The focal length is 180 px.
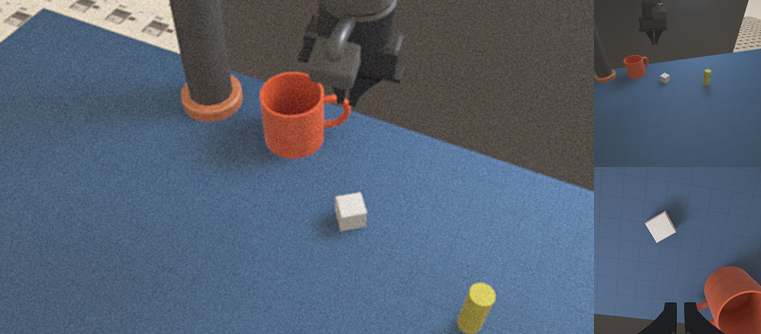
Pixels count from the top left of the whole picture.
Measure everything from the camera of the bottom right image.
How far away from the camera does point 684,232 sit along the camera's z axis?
0.28m

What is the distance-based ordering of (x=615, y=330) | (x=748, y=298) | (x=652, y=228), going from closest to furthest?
(x=652, y=228) → (x=748, y=298) → (x=615, y=330)

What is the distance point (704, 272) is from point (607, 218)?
177 mm

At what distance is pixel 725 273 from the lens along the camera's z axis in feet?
0.90

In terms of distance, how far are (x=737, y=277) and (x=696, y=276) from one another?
71mm

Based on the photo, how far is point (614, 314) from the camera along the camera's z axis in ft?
1.03

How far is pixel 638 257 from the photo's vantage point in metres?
0.29

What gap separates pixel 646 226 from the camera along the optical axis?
0.27m

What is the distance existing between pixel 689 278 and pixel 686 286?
16mm

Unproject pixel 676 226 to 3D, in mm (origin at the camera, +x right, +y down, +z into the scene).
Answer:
(-1, -38, 275)

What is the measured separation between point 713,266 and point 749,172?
6.02 inches

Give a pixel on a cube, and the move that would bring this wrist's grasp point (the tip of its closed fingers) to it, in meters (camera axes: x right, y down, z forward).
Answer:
(660, 226), offset (-0.025, -0.072, 0.119)

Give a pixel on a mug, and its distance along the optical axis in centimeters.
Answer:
[742, 306], 31.0 centimeters

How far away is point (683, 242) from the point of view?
0.28 metres

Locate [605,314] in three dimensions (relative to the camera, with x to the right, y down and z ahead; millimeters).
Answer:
(-127, 113, 313)

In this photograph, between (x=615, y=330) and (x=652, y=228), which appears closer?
(x=652, y=228)

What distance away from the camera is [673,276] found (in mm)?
299

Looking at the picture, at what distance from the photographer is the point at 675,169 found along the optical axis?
25.2cm
